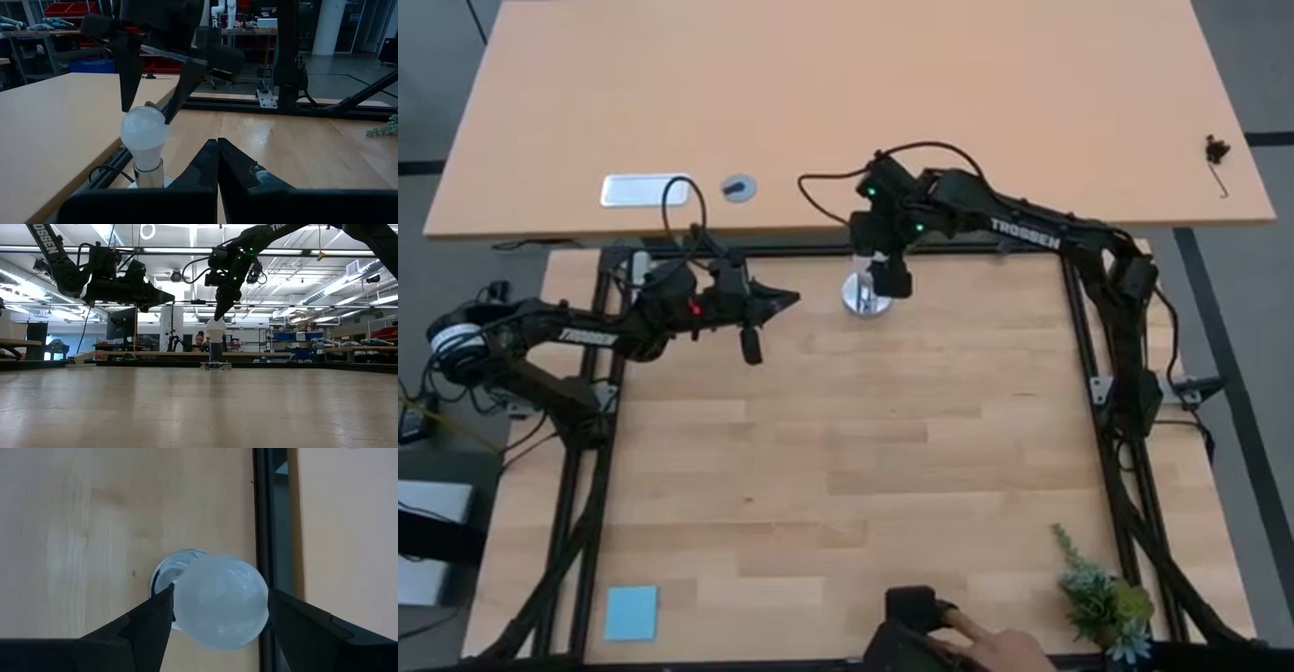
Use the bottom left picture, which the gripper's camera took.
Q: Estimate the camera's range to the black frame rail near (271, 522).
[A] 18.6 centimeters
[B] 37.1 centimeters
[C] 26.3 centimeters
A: [C]
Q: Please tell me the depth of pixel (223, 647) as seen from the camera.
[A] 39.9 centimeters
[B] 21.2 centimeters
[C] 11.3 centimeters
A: [C]
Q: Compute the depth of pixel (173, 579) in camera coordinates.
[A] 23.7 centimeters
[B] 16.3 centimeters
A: [A]
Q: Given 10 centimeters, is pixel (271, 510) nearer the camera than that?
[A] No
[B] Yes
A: [A]
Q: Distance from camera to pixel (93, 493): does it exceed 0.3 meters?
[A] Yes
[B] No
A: [B]
